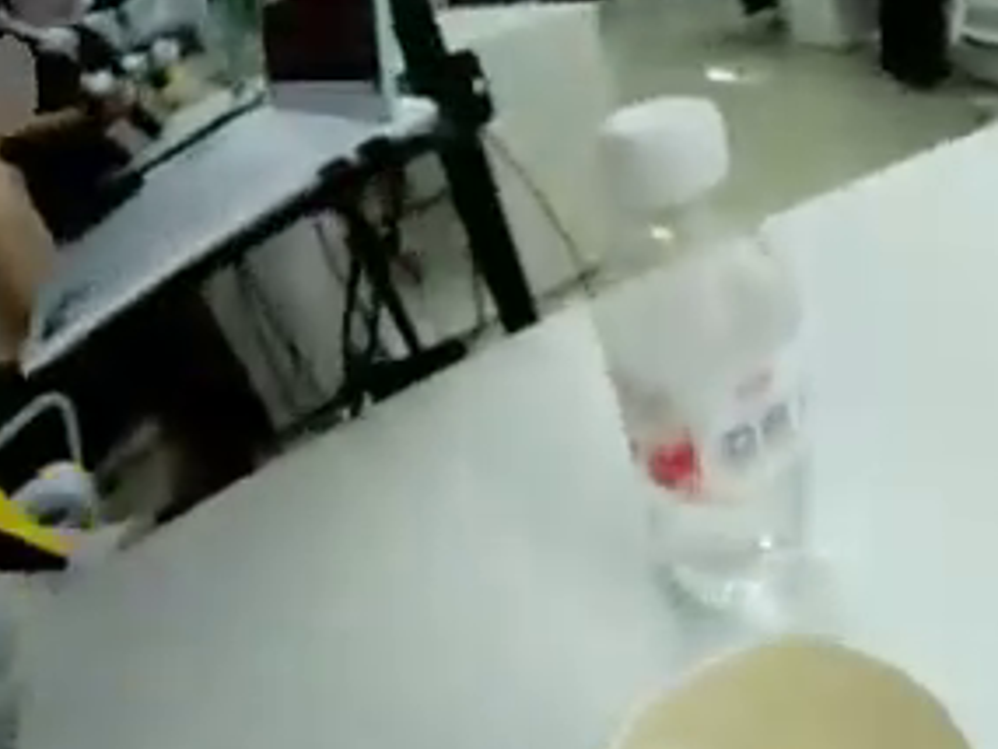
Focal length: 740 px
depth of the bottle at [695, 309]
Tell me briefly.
The depth of the bottle at [695, 309] is 18.8 centimetres.

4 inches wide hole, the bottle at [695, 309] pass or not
Yes.

